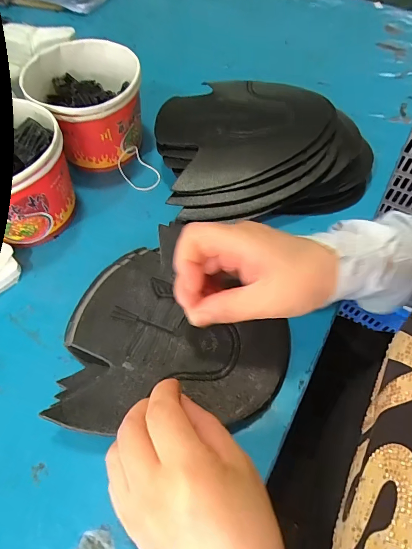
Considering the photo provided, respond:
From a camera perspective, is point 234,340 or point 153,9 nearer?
point 234,340

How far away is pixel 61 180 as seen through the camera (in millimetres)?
333

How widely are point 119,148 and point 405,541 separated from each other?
39.4 centimetres

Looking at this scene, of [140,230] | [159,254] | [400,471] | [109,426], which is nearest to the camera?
[400,471]

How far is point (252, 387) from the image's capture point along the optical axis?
0.275 meters

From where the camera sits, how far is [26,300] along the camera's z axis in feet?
1.074

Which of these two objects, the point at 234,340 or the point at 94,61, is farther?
the point at 94,61

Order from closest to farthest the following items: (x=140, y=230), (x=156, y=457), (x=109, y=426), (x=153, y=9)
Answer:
1. (x=156, y=457)
2. (x=109, y=426)
3. (x=140, y=230)
4. (x=153, y=9)

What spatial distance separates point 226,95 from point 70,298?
0.938 ft

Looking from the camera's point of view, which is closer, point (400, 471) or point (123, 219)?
point (400, 471)

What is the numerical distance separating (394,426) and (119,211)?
31.6 cm

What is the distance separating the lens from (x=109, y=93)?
41.5 cm

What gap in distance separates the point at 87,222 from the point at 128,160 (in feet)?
0.297

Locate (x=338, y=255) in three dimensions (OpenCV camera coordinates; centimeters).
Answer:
(8.8, -1.2, 23.8)

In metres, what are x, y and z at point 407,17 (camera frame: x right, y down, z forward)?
(0.331, -0.422, 0.585)

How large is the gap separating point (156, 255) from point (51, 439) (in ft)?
0.573

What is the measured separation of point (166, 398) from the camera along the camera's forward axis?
0.691 ft

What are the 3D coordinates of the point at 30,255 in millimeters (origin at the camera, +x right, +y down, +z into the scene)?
(-176, -19, 358)

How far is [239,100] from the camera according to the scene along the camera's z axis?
408 millimetres

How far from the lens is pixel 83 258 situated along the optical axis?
1.189ft

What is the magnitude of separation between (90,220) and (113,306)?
121 mm

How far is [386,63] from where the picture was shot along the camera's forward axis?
53.0 centimetres

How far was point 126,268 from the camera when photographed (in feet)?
1.089
